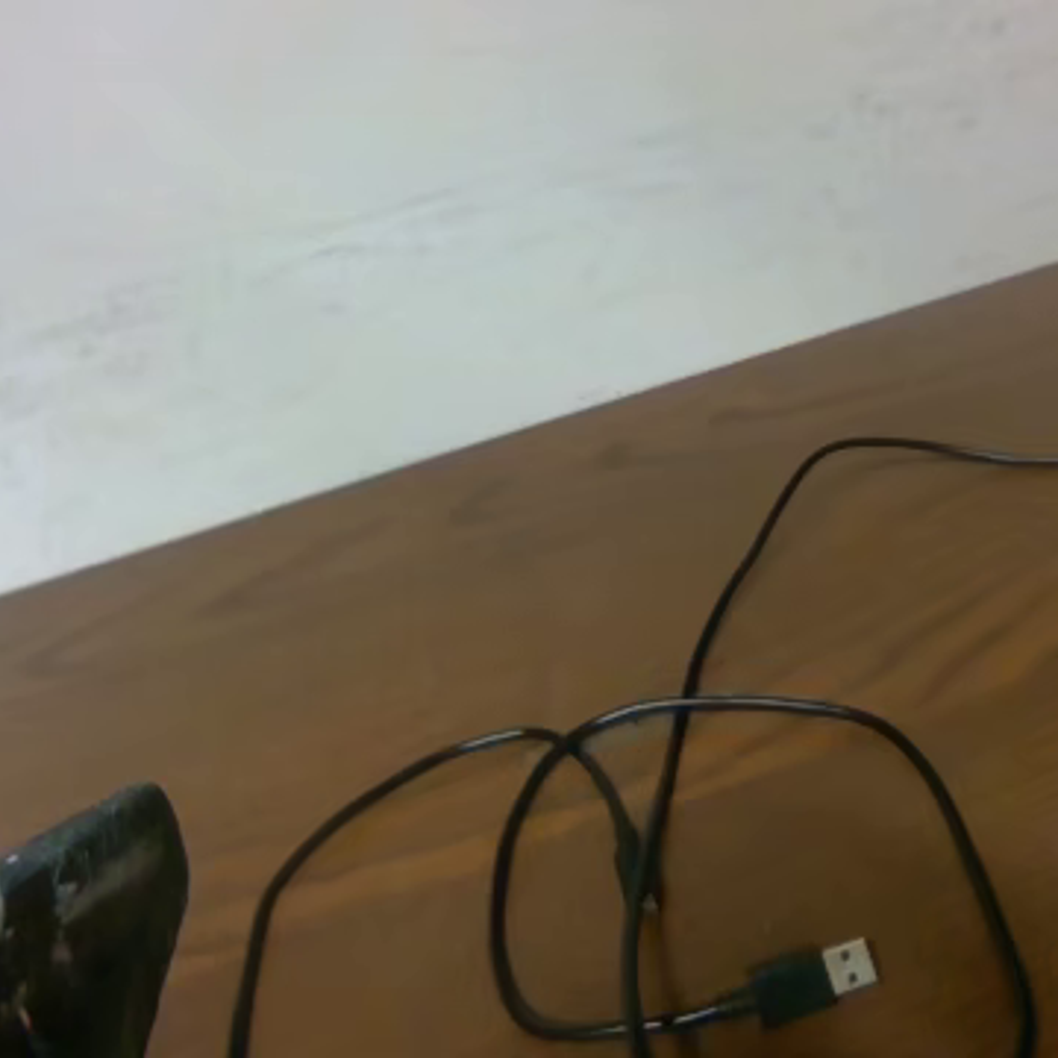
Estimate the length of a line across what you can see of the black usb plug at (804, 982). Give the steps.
Real size ≈ 3.3 cm
Edges: (754, 999), (871, 960)
Apparent size = sqrt((871 - 754)^2 + (999 - 960)^2) = 123 px
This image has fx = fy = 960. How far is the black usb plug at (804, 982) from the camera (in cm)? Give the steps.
Depth = focal length * real size / apparent size = 960 * 3.3 / 123 = 25.8 cm
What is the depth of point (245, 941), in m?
0.314
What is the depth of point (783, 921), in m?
0.279
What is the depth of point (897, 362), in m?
0.586
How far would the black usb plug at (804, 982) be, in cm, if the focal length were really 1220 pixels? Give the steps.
Depth = focal length * real size / apparent size = 1220 * 3.3 / 123 = 32.7 cm
